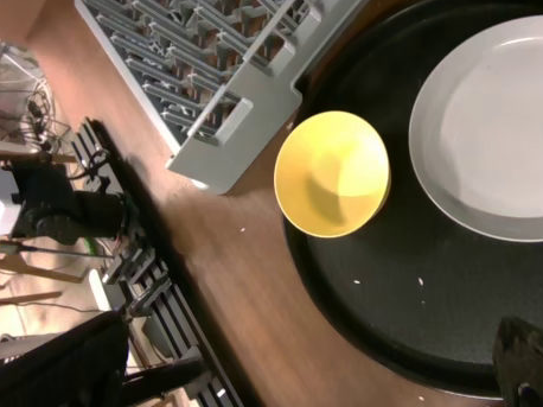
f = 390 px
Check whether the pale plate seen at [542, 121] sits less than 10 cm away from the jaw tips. no
